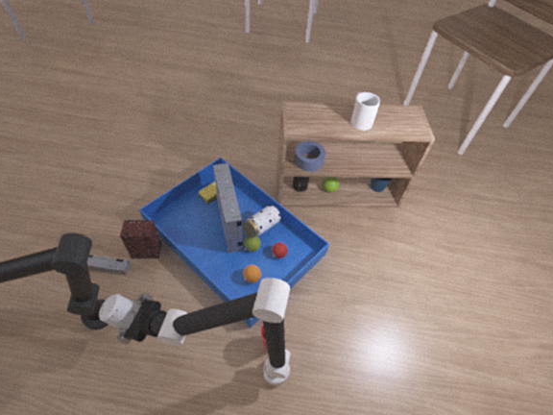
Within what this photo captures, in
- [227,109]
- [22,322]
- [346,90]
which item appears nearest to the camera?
[22,322]

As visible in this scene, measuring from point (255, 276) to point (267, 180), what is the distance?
1.616 feet

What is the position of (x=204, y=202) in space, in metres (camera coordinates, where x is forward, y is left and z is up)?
(1.548, 0.293, 0.021)

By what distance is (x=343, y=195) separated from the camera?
5.241 feet

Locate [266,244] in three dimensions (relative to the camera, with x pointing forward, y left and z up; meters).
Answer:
(1.443, 0.039, -0.142)

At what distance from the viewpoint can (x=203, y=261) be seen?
1.385 meters

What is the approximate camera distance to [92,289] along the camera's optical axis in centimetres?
110.8

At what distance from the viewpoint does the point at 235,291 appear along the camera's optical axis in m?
1.322

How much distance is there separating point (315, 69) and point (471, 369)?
1.679 meters

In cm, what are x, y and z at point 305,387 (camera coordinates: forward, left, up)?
(115.0, -8.9, -55.1)

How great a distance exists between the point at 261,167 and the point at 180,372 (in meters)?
0.889

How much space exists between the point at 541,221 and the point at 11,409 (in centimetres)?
201.9

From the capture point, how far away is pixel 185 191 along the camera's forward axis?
1561 mm

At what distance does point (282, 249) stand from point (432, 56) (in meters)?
1.736

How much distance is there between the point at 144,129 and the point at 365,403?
146.5 centimetres

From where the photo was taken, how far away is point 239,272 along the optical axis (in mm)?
1367

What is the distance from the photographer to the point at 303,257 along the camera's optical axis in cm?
141.7

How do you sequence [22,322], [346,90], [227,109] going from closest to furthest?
[22,322], [227,109], [346,90]

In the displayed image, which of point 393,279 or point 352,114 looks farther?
point 393,279

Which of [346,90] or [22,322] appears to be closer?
[22,322]

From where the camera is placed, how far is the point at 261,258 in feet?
4.609

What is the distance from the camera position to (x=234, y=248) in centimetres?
139.6
